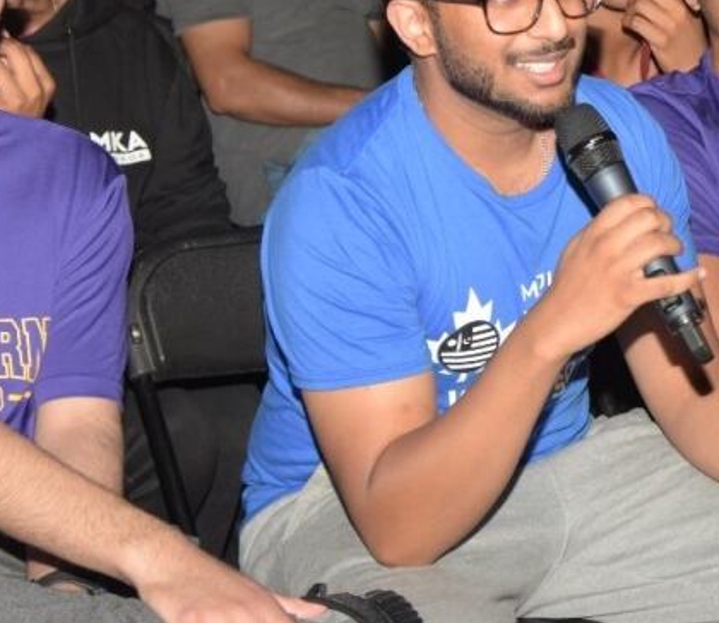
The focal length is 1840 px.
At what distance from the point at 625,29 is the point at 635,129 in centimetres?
120

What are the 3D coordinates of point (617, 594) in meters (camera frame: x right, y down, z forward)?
(0.37, 0.40, 2.62)

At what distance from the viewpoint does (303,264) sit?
2460 millimetres

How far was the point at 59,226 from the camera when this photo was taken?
105 inches

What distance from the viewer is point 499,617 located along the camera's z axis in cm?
245

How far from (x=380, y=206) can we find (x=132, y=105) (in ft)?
4.90

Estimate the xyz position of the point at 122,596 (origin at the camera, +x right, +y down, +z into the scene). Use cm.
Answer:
(-29, 35, 232)

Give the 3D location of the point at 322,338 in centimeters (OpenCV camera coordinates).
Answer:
(-5, 3, 242)

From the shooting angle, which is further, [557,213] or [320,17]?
[320,17]

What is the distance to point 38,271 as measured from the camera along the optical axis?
8.58 feet

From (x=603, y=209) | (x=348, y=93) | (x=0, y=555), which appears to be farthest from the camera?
(x=348, y=93)

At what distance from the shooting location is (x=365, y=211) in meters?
2.49

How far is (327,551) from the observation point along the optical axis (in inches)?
101

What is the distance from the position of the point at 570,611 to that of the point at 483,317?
17.6 inches

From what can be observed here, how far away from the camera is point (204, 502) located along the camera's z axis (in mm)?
3454

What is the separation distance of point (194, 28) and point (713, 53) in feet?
5.78

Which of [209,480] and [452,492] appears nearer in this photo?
[452,492]

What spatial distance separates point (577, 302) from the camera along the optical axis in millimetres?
2175

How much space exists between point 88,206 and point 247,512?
1.74 feet

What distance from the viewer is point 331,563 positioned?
8.30 feet

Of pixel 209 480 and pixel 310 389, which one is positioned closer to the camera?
pixel 310 389

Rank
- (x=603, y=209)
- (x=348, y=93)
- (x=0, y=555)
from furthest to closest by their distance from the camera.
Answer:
(x=348, y=93), (x=0, y=555), (x=603, y=209)

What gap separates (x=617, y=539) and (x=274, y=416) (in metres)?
0.53
